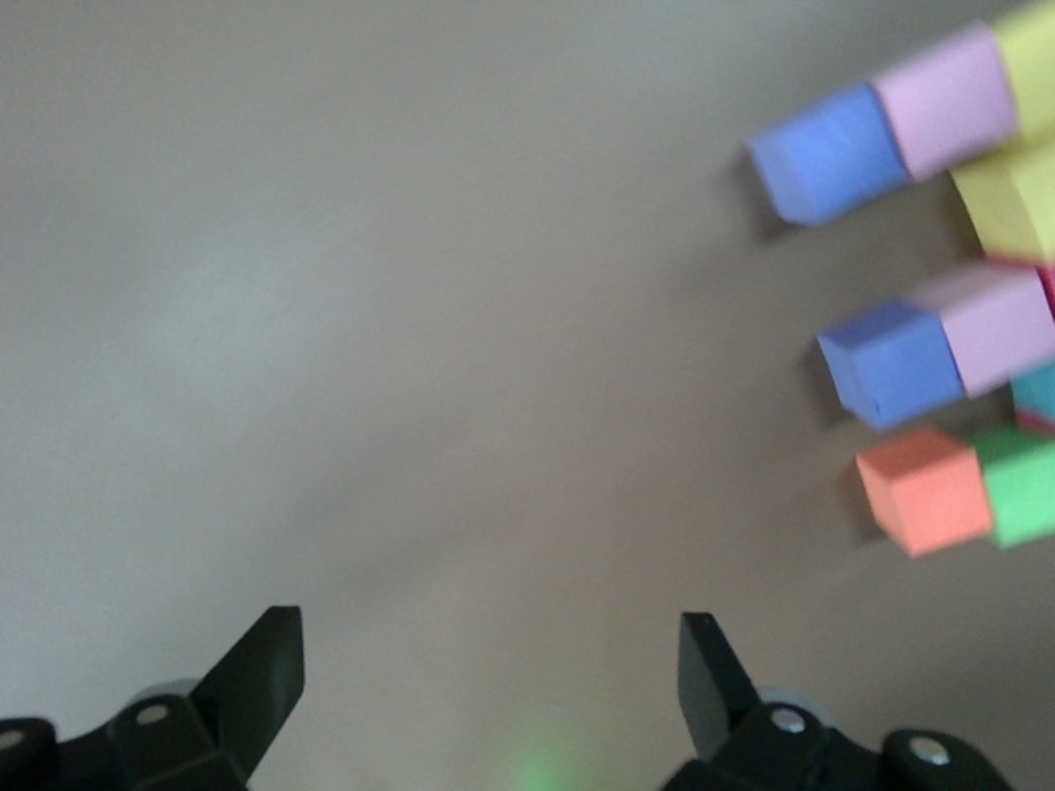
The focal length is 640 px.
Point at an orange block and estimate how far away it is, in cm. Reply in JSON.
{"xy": [920, 478], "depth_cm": 44.7}
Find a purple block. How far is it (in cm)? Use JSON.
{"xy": [947, 99], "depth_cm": 36.8}
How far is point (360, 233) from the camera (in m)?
0.462
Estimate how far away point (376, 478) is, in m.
0.524
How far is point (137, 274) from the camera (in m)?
0.476
